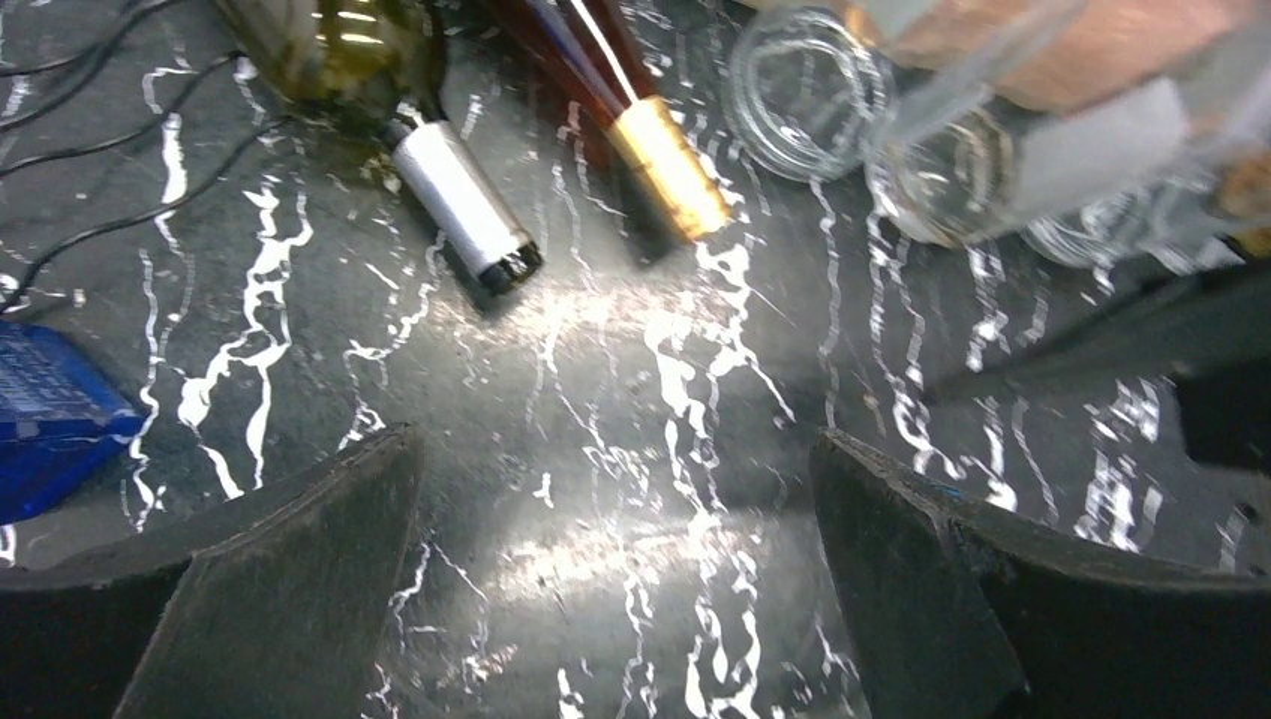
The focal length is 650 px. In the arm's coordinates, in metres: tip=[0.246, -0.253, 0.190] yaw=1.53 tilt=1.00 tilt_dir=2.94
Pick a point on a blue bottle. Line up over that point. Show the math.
Blue bottle: pixel (68, 420)
Spot straight below the gripper: (532, 437)
Gap right in the picture ≈ -0.172 m
Gap up in the picture ≈ 0.006 m
Picture right, in the arm's axes = (cos(yaw), sin(yaw)) = (cos(1.53), sin(1.53)) = (0.041, 0.999)
Picture up, in the arm's axes = (-sin(yaw), cos(yaw)) = (-0.999, 0.041)
Move = gap right × picture right + gap up × picture up = -0.172 × (0.041, 0.999) + 0.006 × (-0.999, 0.041) = (-0.013, -0.172) m
Target = tip + move = (0.246, -0.253) + (-0.013, -0.172) = (0.233, -0.425) m
Distance to move = √((-0.013)² + (-0.172)²) = 0.172 m
Lined up already (within 0.02 m)? 0.172 ≥ 0.02, so no
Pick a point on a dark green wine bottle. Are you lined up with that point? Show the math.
Dark green wine bottle: pixel (346, 56)
Spot straight below the gripper: (532, 437)
Gap right in the picture ≈ -0.080 m
Gap up in the picture ≈ 0.142 m
Picture right, in the arm's axes = (cos(yaw), sin(yaw)) = (cos(1.53), sin(1.53)) = (0.041, 0.999)
Picture up, in the arm's axes = (-sin(yaw), cos(yaw)) = (-0.999, 0.041)
Move = gap right × picture right + gap up × picture up = -0.080 × (0.041, 0.999) + 0.142 × (-0.999, 0.041) = (-0.145, -0.074) m
Target = tip + move = (0.246, -0.253) + (-0.145, -0.074) = (0.101, -0.327) m
Distance to move = √((-0.145)² + (-0.074)²) = 0.163 m
Lined up (within 0.02 m)? 0.163 ≥ 0.02, so no
